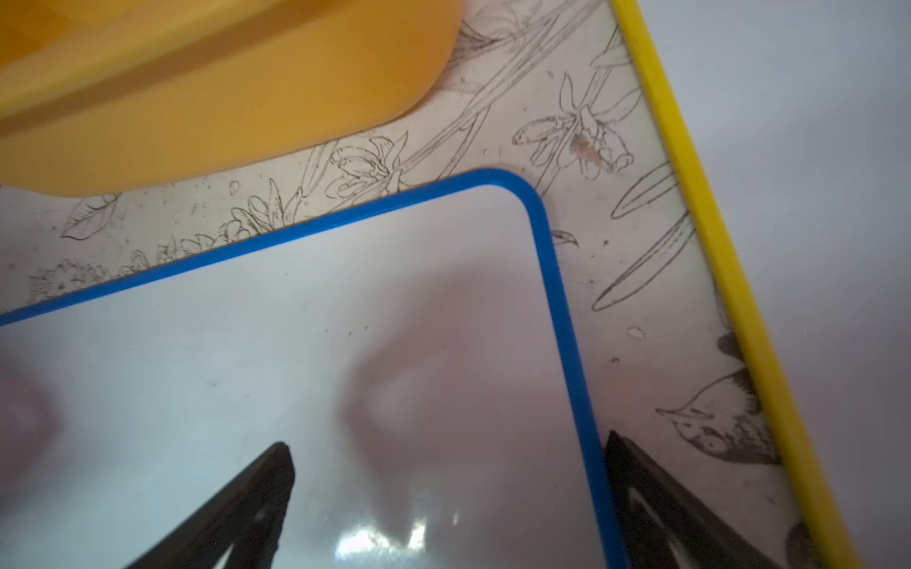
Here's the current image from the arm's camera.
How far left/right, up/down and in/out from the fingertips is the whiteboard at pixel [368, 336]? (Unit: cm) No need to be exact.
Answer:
Using the gripper's own axes, the move from the fingertips to the whiteboard at pixel [368, 336] is 3 centimetres to the left, 1 centimetre up and 4 centimetres forward.
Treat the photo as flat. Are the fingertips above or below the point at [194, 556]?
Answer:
The fingertips appear above the point at [194, 556] in the photo.
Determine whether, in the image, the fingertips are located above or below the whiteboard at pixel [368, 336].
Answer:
In the image, the fingertips are below the whiteboard at pixel [368, 336].
